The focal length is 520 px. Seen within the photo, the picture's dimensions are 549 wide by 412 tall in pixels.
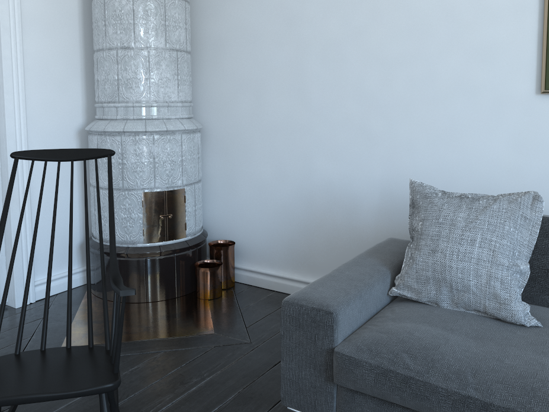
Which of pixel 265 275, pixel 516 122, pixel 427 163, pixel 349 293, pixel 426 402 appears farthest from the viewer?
pixel 265 275

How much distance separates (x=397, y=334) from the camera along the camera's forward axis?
1.84m

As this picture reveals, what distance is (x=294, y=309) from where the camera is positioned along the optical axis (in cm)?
189

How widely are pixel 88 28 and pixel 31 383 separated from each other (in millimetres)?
2452

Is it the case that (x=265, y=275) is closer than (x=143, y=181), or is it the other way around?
(x=143, y=181)

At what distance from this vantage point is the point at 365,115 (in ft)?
9.33

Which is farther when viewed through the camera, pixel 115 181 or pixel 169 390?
pixel 115 181

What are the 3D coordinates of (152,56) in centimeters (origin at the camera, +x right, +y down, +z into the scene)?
(-72, -88, 300)

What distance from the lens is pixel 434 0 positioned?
253 centimetres

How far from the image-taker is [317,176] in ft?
10.1

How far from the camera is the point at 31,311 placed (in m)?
3.08

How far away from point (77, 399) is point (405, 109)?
2027 millimetres

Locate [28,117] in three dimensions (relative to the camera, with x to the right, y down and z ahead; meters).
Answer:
(-1.46, -0.52, 3.04)

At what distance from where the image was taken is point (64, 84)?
3.21m

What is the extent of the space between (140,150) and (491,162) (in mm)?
1909

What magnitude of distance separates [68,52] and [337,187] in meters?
1.88

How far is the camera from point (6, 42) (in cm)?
285

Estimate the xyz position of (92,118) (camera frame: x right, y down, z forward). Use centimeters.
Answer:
(-121, -58, 341)

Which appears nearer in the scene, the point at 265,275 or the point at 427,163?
the point at 427,163

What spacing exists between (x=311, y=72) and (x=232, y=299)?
1.44 meters

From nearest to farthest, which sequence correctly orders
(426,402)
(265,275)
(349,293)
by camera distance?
1. (426,402)
2. (349,293)
3. (265,275)

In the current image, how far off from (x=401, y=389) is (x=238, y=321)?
1.38 metres

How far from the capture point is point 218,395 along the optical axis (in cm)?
222
